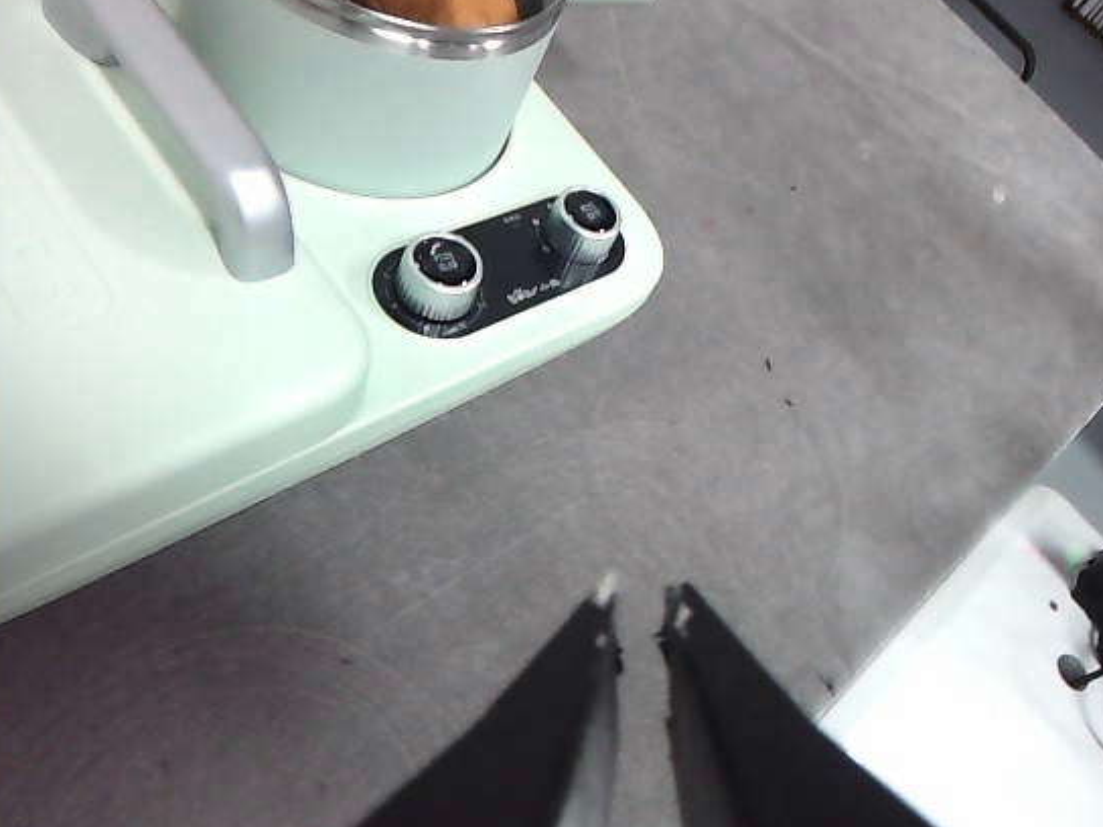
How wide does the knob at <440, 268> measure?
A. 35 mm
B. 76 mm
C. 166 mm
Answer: A.
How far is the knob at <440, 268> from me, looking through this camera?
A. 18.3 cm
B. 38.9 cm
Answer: B.
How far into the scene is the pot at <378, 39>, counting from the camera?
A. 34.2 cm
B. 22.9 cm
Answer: A.
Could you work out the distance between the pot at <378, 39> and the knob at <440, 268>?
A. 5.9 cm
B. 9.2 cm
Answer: B.
